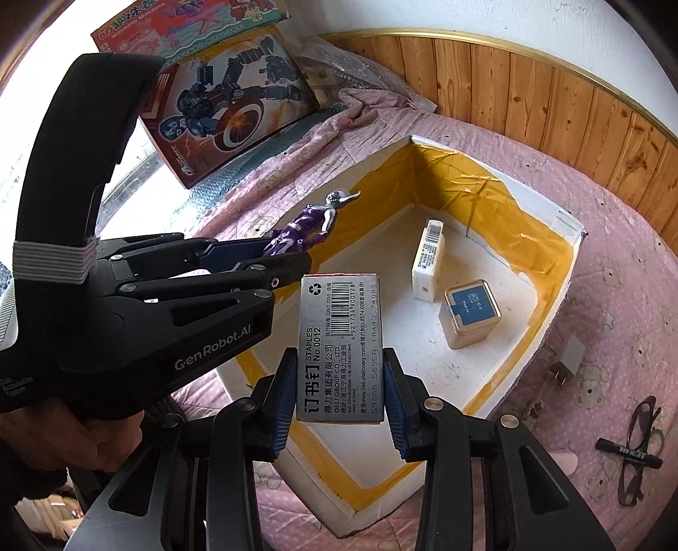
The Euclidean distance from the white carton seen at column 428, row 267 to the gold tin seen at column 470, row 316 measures 6 cm.
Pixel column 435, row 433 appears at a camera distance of 7 cm.
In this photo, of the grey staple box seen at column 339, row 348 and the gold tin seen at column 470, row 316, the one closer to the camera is the grey staple box.
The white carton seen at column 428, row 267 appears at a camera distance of 24 cm.
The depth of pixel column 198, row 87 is 43 cm.
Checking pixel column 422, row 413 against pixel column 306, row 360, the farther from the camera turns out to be pixel column 306, row 360.
